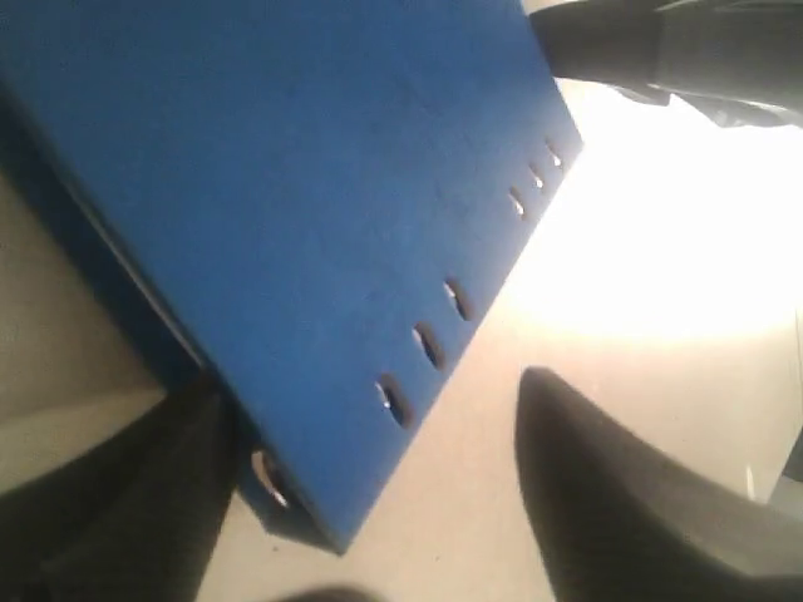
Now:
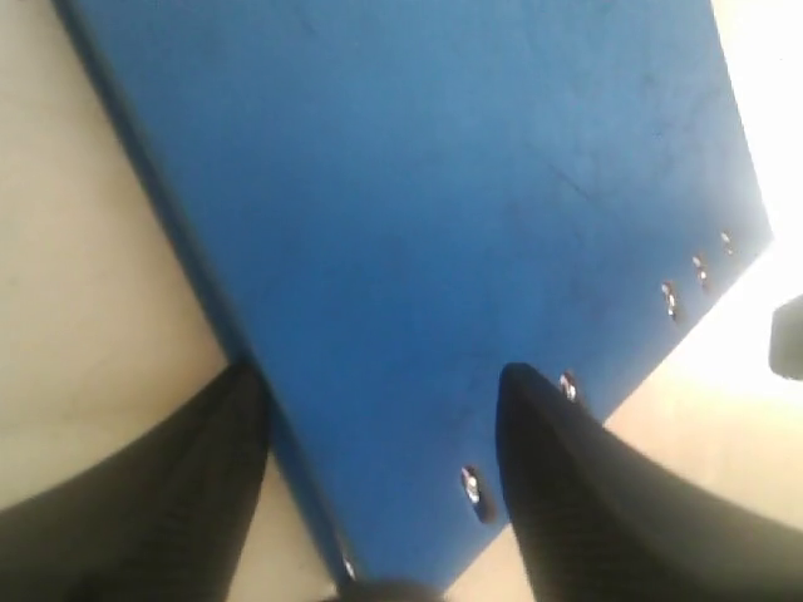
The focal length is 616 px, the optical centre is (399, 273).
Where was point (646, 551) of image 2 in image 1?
on the gripper
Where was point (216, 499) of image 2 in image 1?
on the gripper
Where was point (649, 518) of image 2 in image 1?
on the gripper
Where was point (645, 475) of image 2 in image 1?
on the gripper
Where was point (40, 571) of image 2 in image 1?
on the gripper
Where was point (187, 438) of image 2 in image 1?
on the gripper
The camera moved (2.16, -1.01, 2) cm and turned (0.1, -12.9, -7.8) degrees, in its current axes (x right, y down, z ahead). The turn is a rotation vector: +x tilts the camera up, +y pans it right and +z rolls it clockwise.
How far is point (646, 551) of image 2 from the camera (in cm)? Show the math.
Same point in image 1: it moves with the camera, so can't triangulate
Depth ~ 6.5 cm
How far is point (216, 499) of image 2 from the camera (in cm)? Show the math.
Same point in image 1: it moves with the camera, so can't triangulate
Depth ~ 8.7 cm
